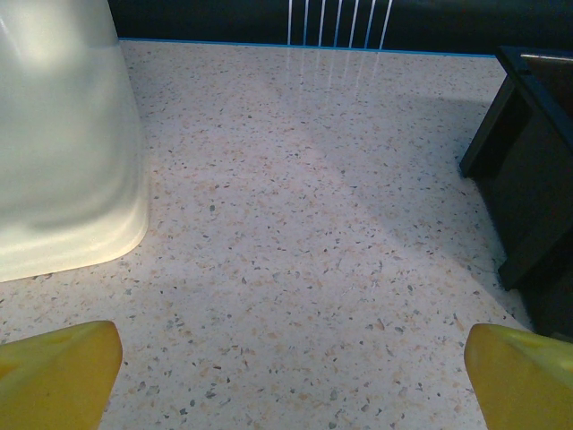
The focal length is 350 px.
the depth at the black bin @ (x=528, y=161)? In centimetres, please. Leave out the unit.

18.6

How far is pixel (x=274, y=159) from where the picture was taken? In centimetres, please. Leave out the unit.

25.6

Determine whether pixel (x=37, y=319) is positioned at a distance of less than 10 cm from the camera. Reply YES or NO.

NO

